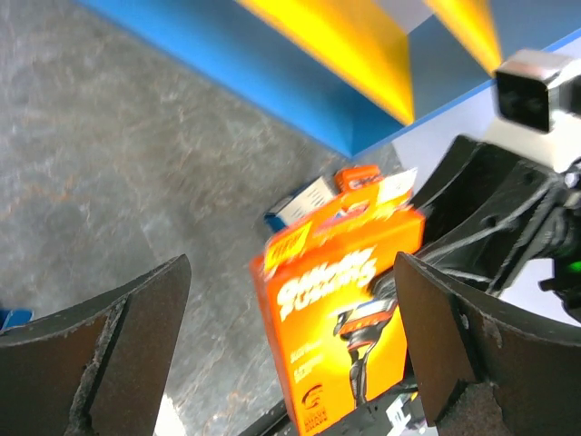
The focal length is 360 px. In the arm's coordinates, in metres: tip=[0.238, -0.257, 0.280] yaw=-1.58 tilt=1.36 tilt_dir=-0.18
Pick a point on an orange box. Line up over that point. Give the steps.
Orange box: at (338, 341)
Going straight down, the gripper lands at: (124, 328)
Gap right in the picture: about 0.084 m
Gap up in the picture: about -0.022 m
Picture right, in the arm's axes = (cos(yaw), sin(yaw)) = (cos(-1.58), sin(-1.58)) = (-0.009, -1.000)
Picture up, in the arm's axes = (-sin(yaw), cos(yaw)) = (1.000, -0.009)
Move = gap right * picture right + gap up * picture up = 0.084 * (-0.009, -1.000) + (-0.022) * (1.000, -0.009) = (-0.023, -0.084) m
Target = tip + move = (0.238, -0.257) + (-0.023, -0.084) = (0.215, -0.341) m
Length of the move = sqrt((-0.023)^2 + (-0.084)^2) = 0.087 m
Lined up before moving (within 0.02 m)? 0.087 >= 0.02, so no
